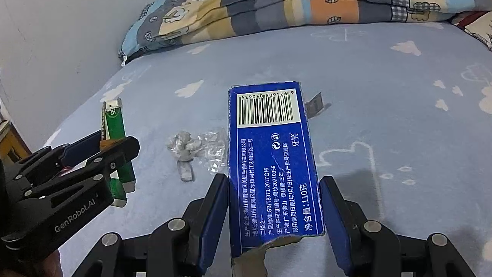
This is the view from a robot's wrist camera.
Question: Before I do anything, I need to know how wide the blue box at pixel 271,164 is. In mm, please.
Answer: It's about 42mm across.

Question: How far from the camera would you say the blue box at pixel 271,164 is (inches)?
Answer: 4.5in or so.

